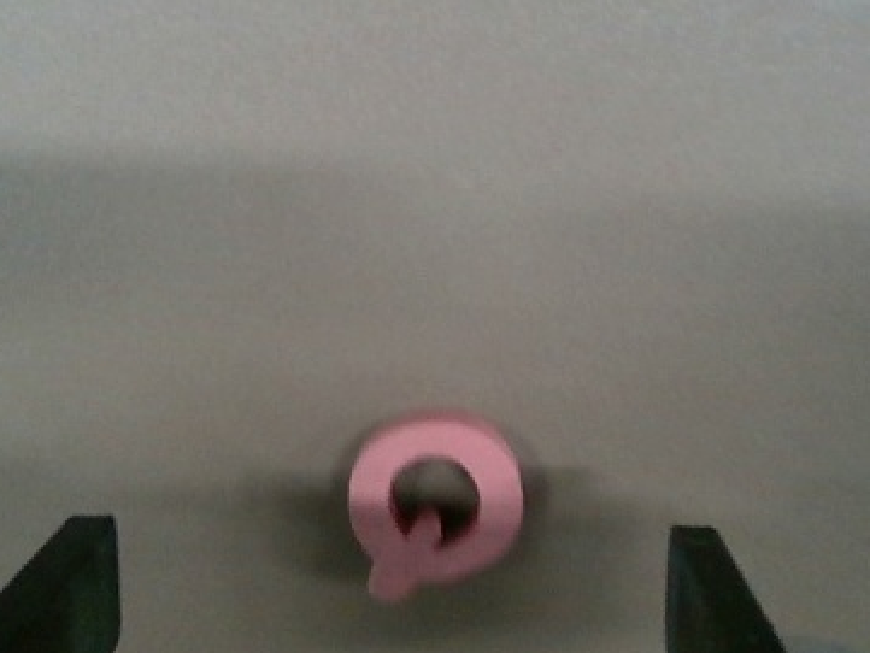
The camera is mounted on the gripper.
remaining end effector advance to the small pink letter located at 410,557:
1.0 cm
